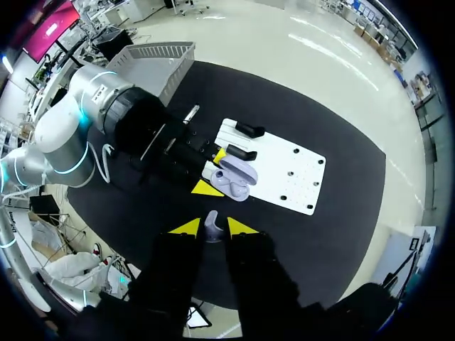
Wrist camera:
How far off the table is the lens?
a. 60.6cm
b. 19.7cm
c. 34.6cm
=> c. 34.6cm
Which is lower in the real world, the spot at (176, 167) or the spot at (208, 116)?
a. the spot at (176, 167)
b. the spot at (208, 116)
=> b. the spot at (208, 116)
